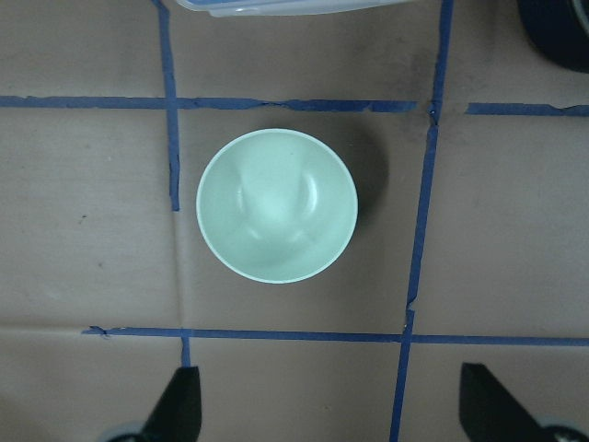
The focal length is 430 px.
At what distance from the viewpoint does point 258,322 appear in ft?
1.38

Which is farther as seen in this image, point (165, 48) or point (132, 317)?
point (132, 317)

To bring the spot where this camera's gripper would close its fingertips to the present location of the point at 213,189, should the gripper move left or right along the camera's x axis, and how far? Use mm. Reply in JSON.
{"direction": "left", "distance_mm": 84}

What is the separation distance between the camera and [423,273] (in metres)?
0.40

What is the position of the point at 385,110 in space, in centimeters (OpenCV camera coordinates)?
(7.1, -9.0, 35.6)

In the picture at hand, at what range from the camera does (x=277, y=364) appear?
1.426 ft

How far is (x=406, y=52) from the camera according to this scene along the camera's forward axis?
34.2 cm

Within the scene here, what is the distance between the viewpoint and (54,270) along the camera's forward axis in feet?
1.34

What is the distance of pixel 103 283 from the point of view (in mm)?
412

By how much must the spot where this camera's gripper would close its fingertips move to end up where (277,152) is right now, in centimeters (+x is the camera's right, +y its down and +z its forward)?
(-3.0, -11.6, 20.4)

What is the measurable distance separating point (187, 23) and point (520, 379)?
45.9 centimetres

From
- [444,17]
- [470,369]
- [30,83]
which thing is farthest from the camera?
[30,83]

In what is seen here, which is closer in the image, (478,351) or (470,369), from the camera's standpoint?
(470,369)

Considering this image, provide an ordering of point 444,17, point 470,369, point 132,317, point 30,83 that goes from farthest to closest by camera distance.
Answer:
point 132,317 > point 30,83 > point 444,17 > point 470,369

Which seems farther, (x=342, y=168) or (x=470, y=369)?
(x=342, y=168)

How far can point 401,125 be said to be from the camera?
35.9 centimetres

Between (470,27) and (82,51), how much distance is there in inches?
12.37

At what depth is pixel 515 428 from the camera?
0.11 metres

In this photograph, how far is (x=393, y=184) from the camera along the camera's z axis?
1.230 feet

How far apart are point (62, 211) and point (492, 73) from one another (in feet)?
1.29

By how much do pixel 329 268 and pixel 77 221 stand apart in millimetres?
238

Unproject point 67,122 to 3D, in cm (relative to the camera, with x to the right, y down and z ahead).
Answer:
(-20.1, -8.2, 36.6)

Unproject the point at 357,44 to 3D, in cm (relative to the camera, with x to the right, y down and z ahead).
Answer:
(4.6, -13.9, 34.1)

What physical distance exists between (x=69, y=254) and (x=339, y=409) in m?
0.31

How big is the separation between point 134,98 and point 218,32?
9.0cm

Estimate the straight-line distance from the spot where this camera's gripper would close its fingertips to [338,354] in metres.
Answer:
0.28

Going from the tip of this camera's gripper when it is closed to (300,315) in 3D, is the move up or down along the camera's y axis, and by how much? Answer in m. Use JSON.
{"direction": "down", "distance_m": 0.035}
